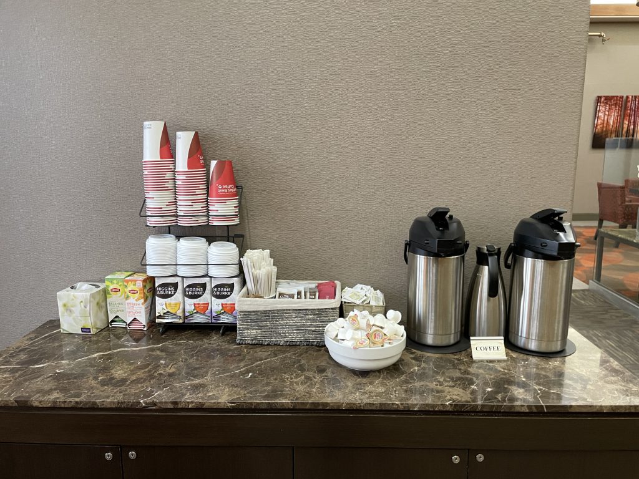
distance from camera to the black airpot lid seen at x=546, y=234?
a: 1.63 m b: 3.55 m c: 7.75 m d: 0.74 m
a: 1.63 m
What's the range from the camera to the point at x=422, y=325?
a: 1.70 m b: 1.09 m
a: 1.70 m
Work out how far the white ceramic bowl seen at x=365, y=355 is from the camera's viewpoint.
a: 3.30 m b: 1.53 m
b: 1.53 m
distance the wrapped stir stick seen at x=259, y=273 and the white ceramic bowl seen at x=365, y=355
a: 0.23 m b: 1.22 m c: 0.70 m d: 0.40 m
d: 0.40 m
